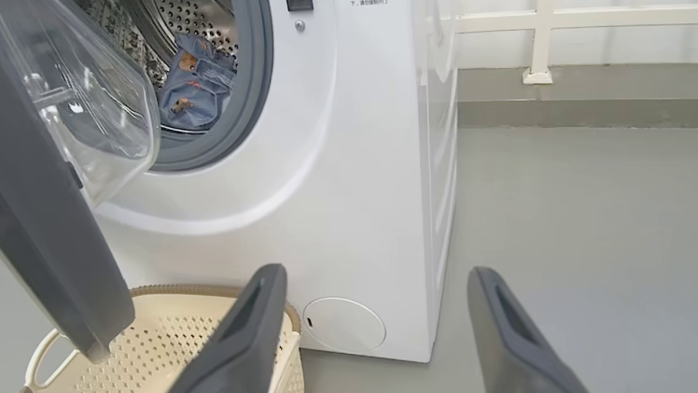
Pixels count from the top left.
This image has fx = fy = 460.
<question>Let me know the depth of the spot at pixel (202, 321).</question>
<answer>The depth of the spot at pixel (202, 321) is 589 millimeters.</answer>
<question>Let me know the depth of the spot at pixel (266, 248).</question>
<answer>The depth of the spot at pixel (266, 248) is 518 millimeters.</answer>
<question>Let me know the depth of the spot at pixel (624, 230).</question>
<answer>The depth of the spot at pixel (624, 230) is 757 millimeters.</answer>
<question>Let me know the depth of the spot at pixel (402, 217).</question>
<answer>The depth of the spot at pixel (402, 217) is 444 millimeters.</answer>
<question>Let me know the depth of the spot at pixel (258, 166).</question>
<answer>The depth of the spot at pixel (258, 166) is 479 millimeters.</answer>
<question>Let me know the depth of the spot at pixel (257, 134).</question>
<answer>The depth of the spot at pixel (257, 134) is 459 millimeters.</answer>
